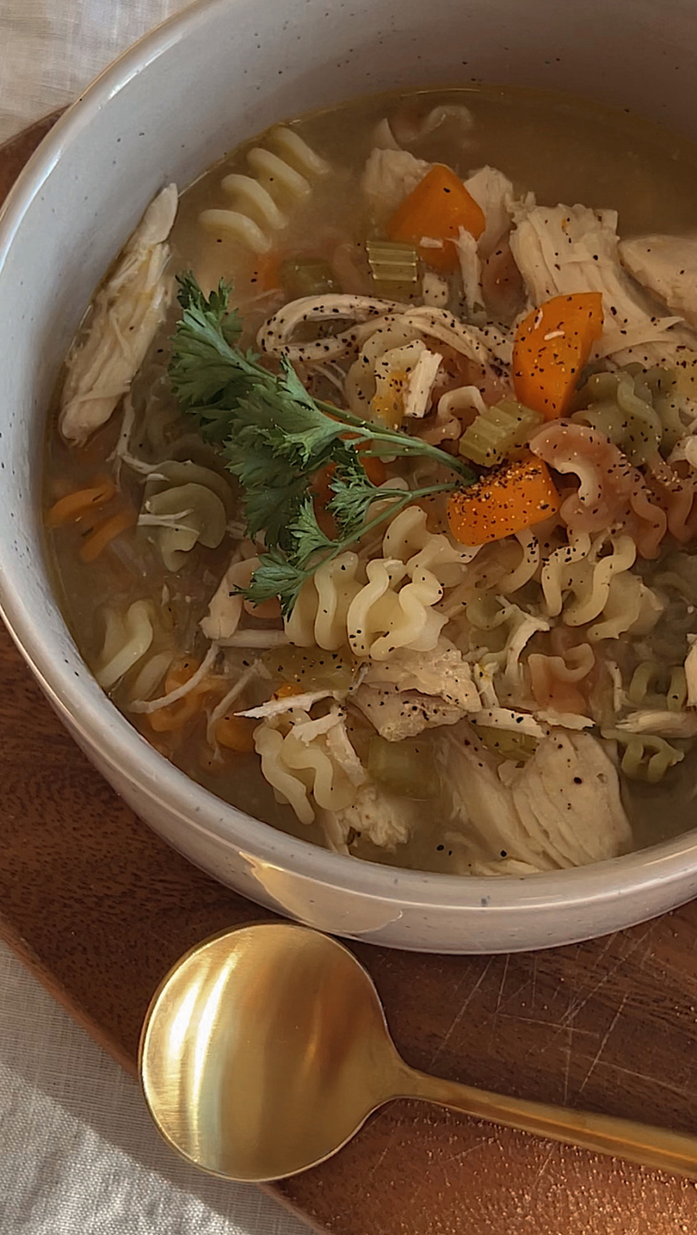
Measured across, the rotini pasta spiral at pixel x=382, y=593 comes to 2 centimeters.
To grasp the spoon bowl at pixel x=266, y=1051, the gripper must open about 4 centimeters.
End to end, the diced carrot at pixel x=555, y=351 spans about 2 centimeters.
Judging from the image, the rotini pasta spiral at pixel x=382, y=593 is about 3 centimeters long.
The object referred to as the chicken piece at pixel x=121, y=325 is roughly 5 centimeters long.
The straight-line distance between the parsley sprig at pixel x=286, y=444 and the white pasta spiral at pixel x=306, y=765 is 5 centimeters.
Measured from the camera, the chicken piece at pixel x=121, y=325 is 33 centimeters away.
